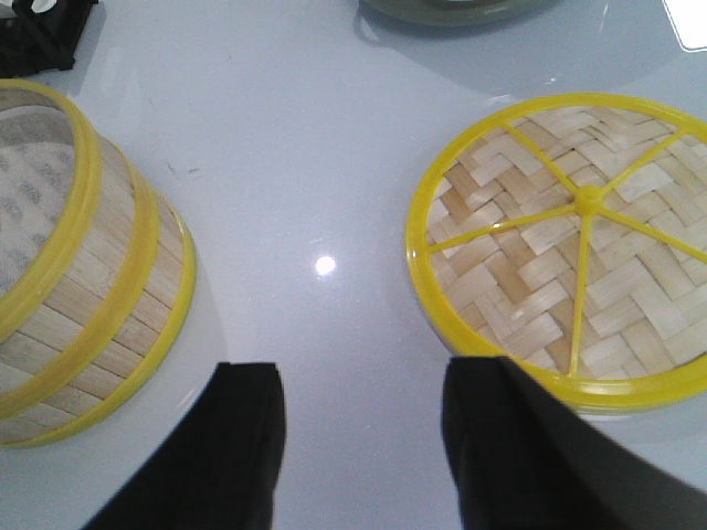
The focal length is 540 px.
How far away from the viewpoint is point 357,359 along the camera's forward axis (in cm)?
35.1

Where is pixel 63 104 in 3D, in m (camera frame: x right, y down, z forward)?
(-0.177, -0.091, 0.339)

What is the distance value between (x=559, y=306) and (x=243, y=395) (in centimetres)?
25.1

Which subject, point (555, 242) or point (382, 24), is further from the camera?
point (382, 24)

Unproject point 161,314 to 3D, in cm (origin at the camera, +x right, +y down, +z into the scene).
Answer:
(-12.7, 4.2, 36.9)

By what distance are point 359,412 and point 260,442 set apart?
259 millimetres

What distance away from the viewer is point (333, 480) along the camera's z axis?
0.318m

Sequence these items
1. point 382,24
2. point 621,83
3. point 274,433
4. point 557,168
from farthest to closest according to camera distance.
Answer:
point 382,24, point 621,83, point 557,168, point 274,433

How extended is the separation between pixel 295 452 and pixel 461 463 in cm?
25.7

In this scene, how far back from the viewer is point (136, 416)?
14.40 inches

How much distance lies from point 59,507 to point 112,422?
57mm

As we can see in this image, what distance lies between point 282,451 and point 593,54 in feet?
1.409

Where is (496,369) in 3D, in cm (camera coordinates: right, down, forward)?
(2.8, 2.3, 10.6)

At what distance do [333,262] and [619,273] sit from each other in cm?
18.4

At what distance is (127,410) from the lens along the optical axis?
36.9 centimetres

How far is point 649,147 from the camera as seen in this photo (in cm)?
34.4

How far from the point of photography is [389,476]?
0.313m

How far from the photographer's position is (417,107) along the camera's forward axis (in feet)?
1.461

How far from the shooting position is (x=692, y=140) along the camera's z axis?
0.348 metres

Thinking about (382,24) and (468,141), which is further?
(382,24)

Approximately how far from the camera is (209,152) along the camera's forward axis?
18.56 inches

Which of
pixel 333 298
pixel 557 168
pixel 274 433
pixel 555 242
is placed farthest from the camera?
pixel 333 298
